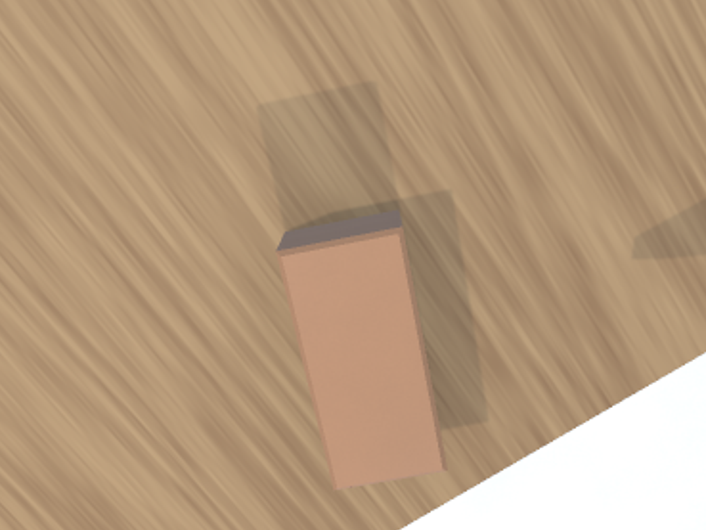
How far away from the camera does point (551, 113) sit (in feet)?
0.584

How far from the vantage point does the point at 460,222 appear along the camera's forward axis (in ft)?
0.608

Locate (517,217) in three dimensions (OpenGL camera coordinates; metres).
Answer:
(0.041, 0.012, -0.185)

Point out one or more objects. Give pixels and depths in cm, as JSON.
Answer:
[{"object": "block", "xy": [362, 349], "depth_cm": 17.0}]

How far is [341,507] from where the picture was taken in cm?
20.7

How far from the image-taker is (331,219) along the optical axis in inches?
7.30

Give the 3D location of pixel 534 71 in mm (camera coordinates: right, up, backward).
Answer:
(42, 45, -176)

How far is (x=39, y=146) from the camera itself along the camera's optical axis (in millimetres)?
182

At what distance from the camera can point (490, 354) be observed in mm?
194

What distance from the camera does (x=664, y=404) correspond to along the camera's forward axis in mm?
197

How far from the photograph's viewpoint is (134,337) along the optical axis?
19.4 centimetres
